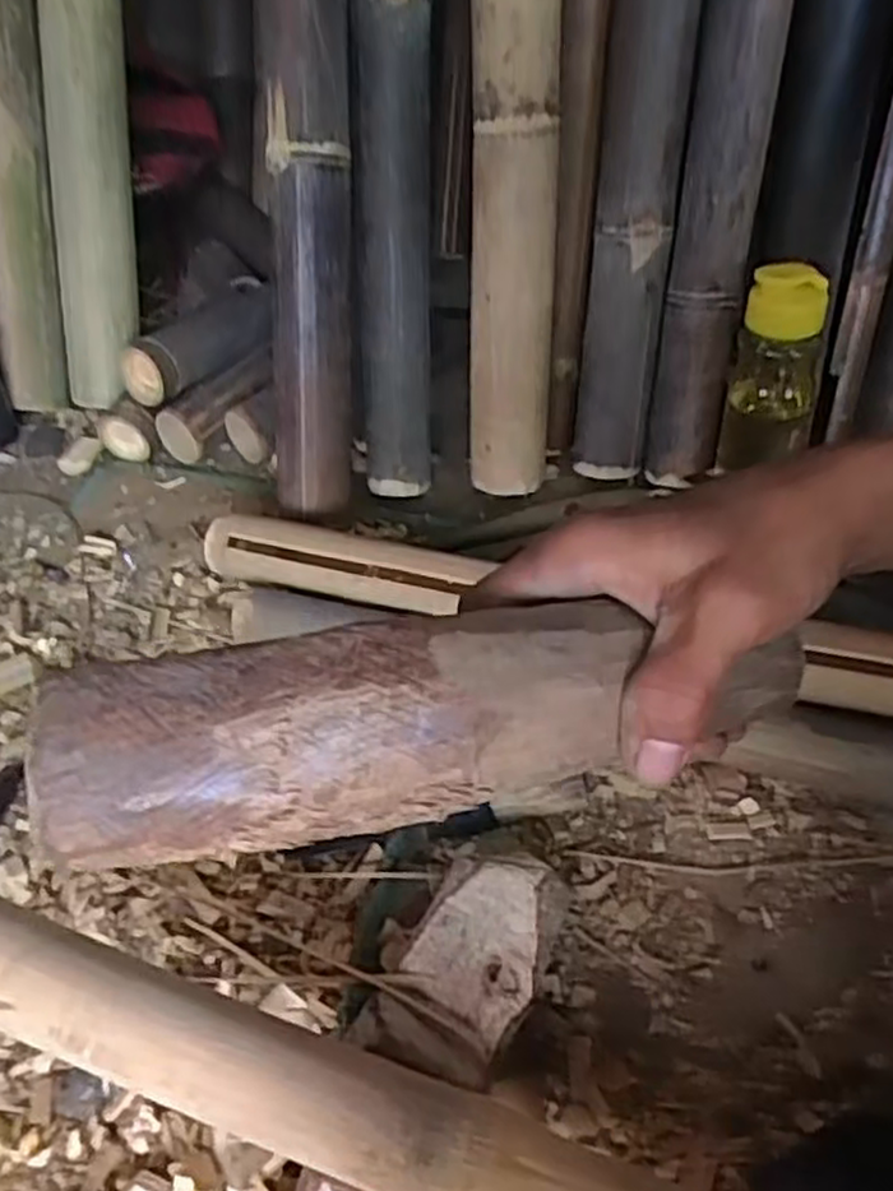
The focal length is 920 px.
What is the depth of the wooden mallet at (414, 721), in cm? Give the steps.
Endpoints: (24, 781), (804, 662)
True span ≈ 25.3 cm
Span in the image = √((804 − 24)² + (781 − 662)²) = 789 px
Distance from the camera = focal length × true span / span in the image = 920 × 25.3 / 789 = 29.5 cm
